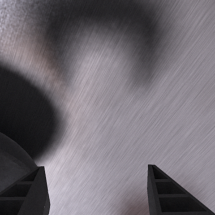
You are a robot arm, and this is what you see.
Any idea how far the spot at <19, 167> is from the spot at <150, 92>?
(A) 9.4 centimeters (B) 5.3 centimeters (C) 2.9 centimeters
Answer:
A
what is distance of the spot at <128, 120> to the camera
(A) 17.3 centimeters (B) 35.0 centimeters
Answer:
A
Order the spot at <46, 130> and the spot at <2, 57> by distance to the camera: which is closest?
(A) the spot at <2, 57> (B) the spot at <46, 130>
Answer:
A
Is the spot at <59, 0> at less than 7 centimeters from the camera?
(A) No (B) Yes
Answer:
A
Estimate the camera's range to the spot at <150, 92>.
(A) 28.4 centimeters (B) 16.0 centimeters
Answer:
B
please estimate depth for the spot at <47, 129>
(A) 30.1 centimeters (B) 10.6 centimeters (C) 50.8 centimeters (D) 17.9 centimeters
Answer:
D
The spot at <128, 120> and the spot at <47, 129>: distance?
(A) 2.9 centimeters (B) 7.8 centimeters (C) 1.8 centimeters (D) 4.7 centimeters
Answer:
D
what depth is the spot at <19, 167> at
(A) 39.8 centimeters (B) 19.1 centimeters
Answer:
B
